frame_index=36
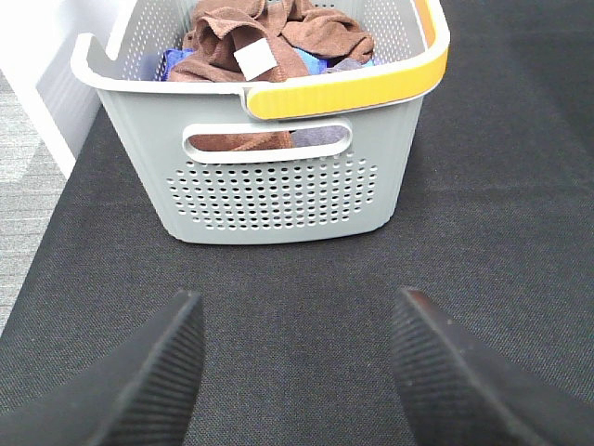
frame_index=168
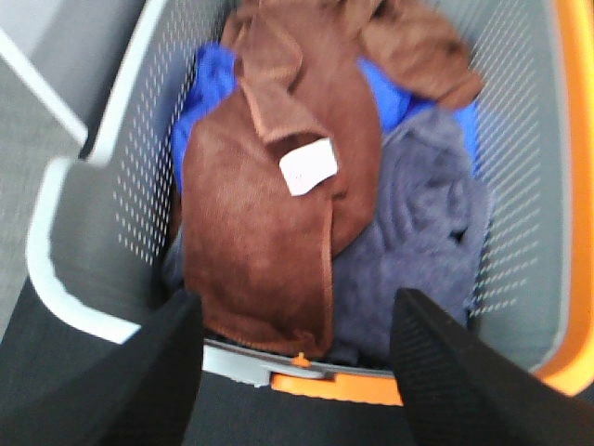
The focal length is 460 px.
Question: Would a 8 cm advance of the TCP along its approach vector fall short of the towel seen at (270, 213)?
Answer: Yes

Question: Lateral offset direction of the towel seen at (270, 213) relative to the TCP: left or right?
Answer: Left

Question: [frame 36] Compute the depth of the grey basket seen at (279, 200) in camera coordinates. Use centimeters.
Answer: About 38.3 cm

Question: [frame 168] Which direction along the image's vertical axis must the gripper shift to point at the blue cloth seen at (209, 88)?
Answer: Up

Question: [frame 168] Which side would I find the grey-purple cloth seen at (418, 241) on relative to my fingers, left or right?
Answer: Right

